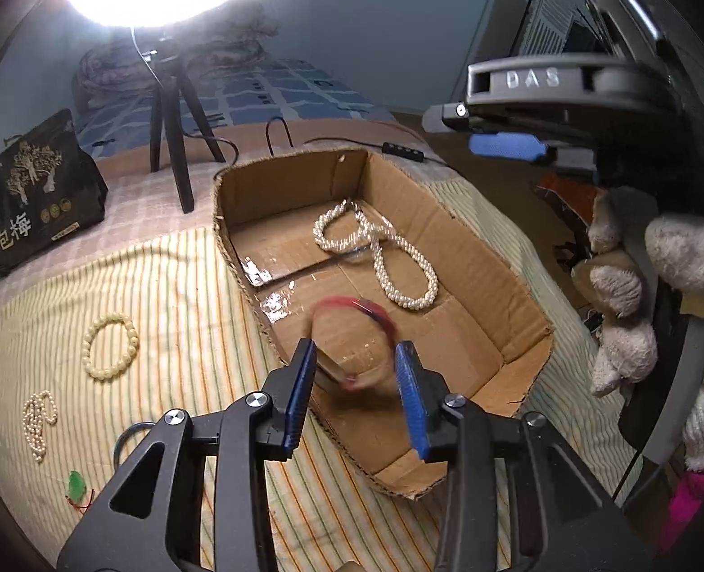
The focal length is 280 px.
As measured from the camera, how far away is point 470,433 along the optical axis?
6.0 centimetres

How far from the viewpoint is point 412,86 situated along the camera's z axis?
150.8 cm

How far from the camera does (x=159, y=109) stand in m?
0.220

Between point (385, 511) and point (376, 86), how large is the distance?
6.360 feet

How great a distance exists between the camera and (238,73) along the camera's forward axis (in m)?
0.729

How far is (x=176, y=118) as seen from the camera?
210 millimetres

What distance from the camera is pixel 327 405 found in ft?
0.549

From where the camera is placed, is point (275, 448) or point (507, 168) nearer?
point (275, 448)

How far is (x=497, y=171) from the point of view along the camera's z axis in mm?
1367

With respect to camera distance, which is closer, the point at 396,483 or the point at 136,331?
the point at 396,483

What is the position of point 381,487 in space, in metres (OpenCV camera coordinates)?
(0.012, 0.087, 0.097)

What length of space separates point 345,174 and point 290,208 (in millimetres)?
69

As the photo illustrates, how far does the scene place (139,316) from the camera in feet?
0.581

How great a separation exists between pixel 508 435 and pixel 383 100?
197.1cm

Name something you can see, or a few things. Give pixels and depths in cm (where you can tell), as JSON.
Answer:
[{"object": "small pearl strand", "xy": [38, 421]}, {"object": "blurred red bangle", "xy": [357, 306]}, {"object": "cream bead bracelet", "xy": [110, 345]}, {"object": "striped bedspread", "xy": [173, 281], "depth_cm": 20.2}, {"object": "green pendant", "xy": [77, 485]}, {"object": "cardboard box", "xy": [524, 304], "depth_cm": 18.9}]

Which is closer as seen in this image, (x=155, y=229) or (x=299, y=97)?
(x=155, y=229)

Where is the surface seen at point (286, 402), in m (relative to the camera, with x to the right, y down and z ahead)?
(-0.020, 0.036, 0.078)

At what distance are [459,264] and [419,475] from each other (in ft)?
0.577
